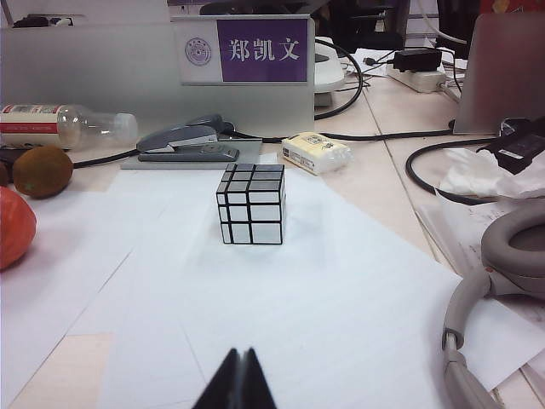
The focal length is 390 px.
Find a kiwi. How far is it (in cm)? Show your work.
Position in the image: (43, 170)
Edge pixels: (38, 147), (48, 196)
Span in the image = √((48 - 38)² + (196 - 147)²) = 50 px
Real span ≈ 5.8 cm
Distance = focal length × real span / span in the image = 390 × 5.8 / 50 = 45.2 cm
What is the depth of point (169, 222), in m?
0.40
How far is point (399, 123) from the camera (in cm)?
62.7
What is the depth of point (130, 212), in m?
0.42
